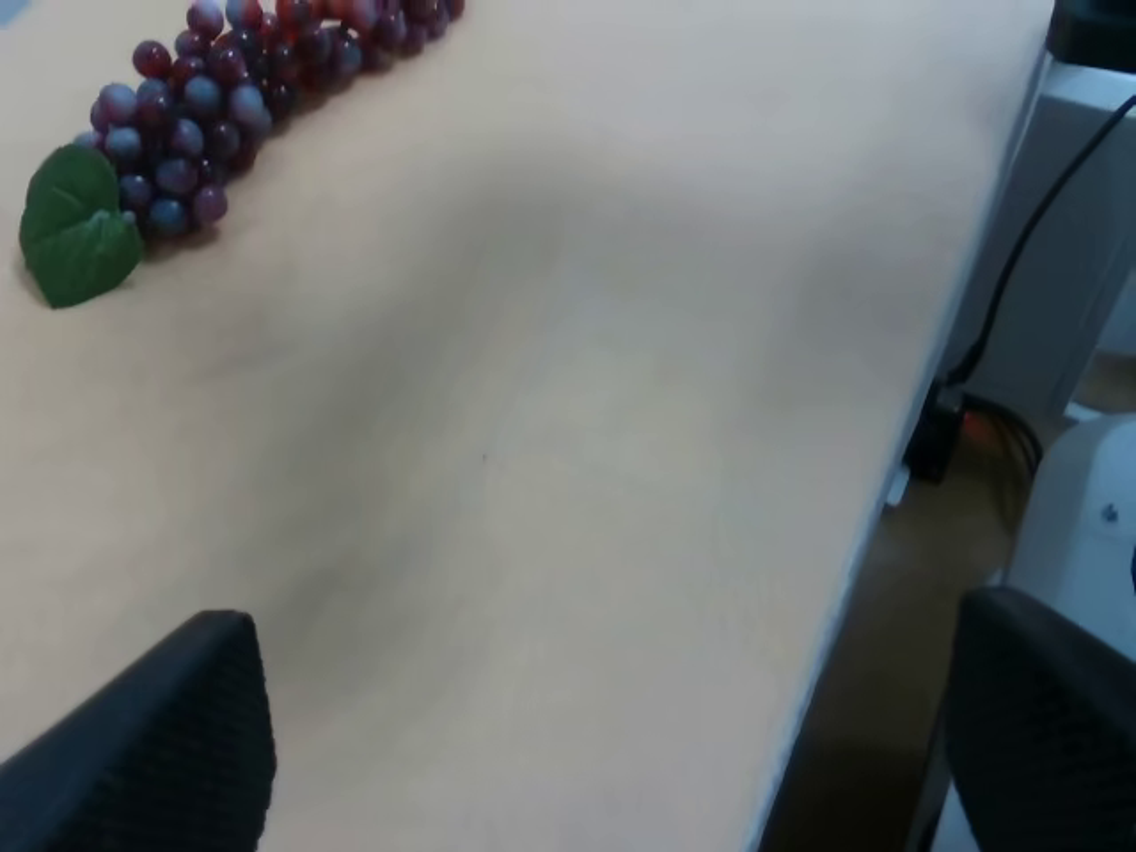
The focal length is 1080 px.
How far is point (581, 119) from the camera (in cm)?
55.9
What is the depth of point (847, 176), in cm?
51.9
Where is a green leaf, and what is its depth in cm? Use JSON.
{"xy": [80, 247], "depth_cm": 49.7}
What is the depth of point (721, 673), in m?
0.375
